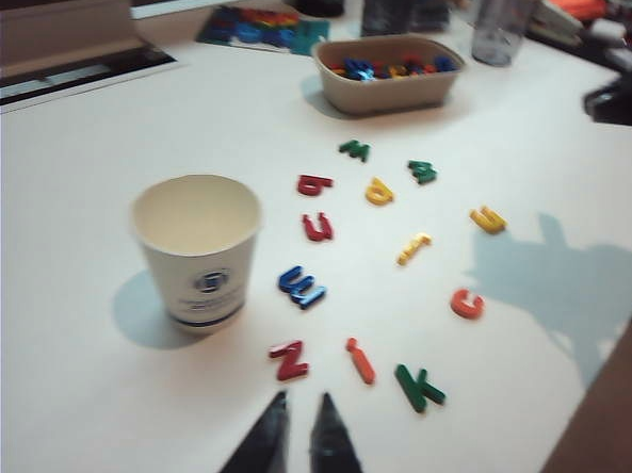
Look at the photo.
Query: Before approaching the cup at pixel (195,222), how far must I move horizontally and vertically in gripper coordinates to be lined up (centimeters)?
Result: You'd move 9.5 cm left and 7.8 cm down.
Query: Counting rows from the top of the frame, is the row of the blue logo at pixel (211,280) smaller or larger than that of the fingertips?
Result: The row number is smaller for the blue logo at pixel (211,280).
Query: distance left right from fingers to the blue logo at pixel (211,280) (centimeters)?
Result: Should be 7.1 cm left.
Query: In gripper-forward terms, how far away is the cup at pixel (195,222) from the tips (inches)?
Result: Approx. 8.4 in.
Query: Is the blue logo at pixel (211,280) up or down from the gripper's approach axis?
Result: You'd move down.
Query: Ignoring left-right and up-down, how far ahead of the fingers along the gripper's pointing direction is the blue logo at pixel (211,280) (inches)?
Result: About 6.2 in along the axis.
